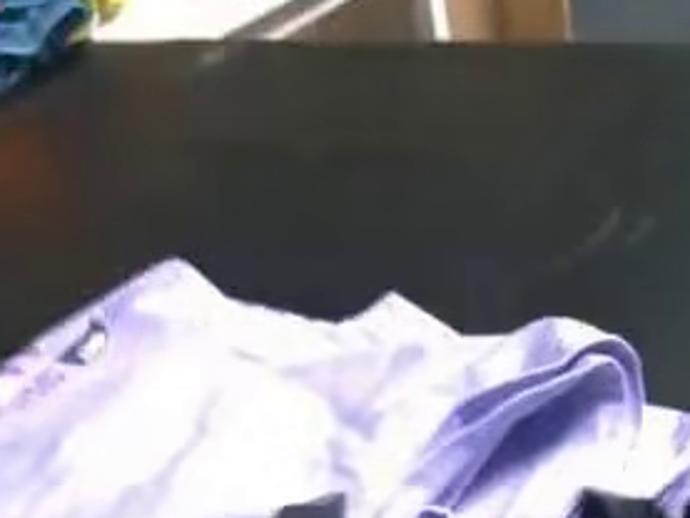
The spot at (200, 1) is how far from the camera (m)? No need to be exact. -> around 1.02 m
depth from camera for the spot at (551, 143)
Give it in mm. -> around 481 mm
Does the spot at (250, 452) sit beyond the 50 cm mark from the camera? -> nope
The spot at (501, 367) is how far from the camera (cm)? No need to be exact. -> around 27 cm
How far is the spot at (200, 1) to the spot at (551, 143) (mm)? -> around 657 mm
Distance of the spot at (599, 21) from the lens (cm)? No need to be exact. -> around 305 cm
